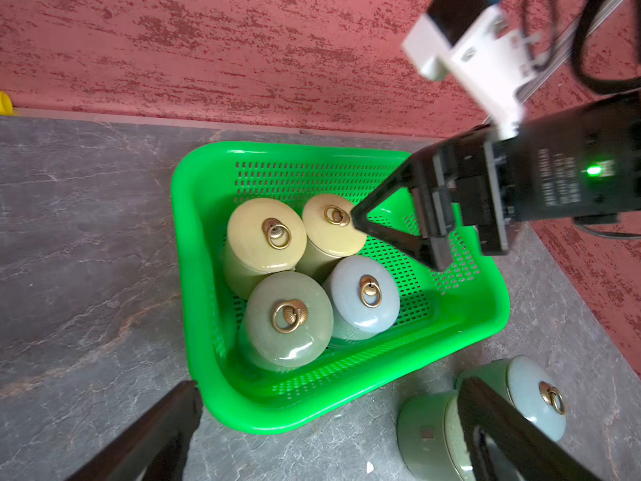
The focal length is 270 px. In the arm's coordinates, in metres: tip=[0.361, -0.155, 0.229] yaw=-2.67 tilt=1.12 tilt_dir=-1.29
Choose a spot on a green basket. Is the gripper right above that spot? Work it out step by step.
Green basket: at (454, 311)
Going straight down, the gripper lands at: (265, 415)
Offset right in the image ≈ 0.262 m
Offset up in the image ≈ 0.126 m
Image right, in the arm's axes = (cos(yaw), sin(yaw)) = (cos(-2.67), sin(-2.67)) = (-0.891, -0.454)
Image up, in the arm's axes = (-sin(yaw), cos(yaw)) = (0.454, -0.891)
Move = offset right * image right + offset up * image up = 0.262 * (-0.891, -0.454) + 0.126 * (0.454, -0.891) = (-0.176, -0.231) m
Goal = tip + move = (0.361, -0.155) + (-0.176, -0.231) = (0.185, -0.386) m
Distance to move = sqrt((-0.176)^2 + (-0.231)^2) = 0.290 m
Lined up (within 0.02 m)? 0.290 >= 0.02, so no
